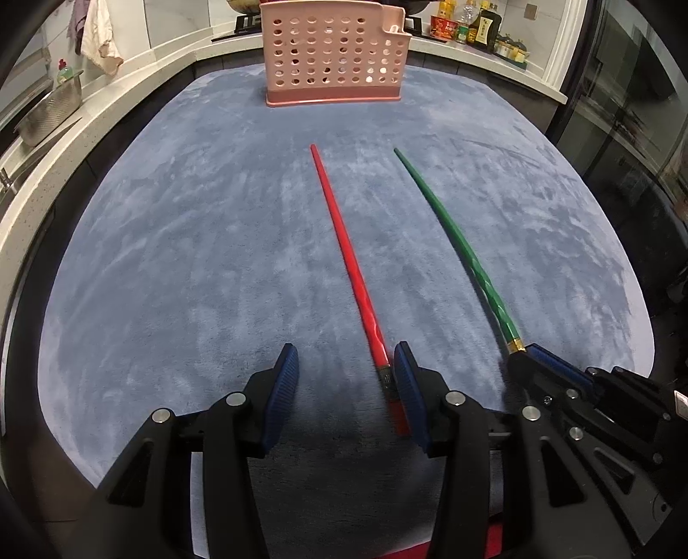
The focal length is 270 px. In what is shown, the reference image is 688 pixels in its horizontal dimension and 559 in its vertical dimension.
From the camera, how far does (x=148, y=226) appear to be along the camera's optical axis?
6.84 inches

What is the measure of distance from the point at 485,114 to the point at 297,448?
18.95 inches

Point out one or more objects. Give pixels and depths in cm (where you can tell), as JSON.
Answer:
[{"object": "red chopstick", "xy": [344, 245], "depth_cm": 17.2}, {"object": "steel colander", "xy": [47, 112]}, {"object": "pink perforated utensil basket", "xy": [333, 56], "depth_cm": 23.0}]

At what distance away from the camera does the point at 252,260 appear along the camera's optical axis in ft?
0.535

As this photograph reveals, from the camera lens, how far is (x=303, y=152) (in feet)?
0.730

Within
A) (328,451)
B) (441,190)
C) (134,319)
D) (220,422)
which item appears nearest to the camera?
(220,422)

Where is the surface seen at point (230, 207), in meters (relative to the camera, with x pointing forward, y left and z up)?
(0.185, 0.088, 0.055)

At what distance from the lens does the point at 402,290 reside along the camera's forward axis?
0.519 feet

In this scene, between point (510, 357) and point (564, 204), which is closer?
point (510, 357)

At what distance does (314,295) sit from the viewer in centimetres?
15.4

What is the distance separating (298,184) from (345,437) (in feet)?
0.591

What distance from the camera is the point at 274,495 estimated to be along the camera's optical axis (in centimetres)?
9.7

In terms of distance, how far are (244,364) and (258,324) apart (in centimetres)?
2.5

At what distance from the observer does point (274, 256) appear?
6.51 inches

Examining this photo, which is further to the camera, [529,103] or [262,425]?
[529,103]

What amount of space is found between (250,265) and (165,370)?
86 mm

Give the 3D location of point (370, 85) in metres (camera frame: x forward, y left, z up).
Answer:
(0.277, -0.034, 0.253)

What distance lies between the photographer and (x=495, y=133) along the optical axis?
29.0cm
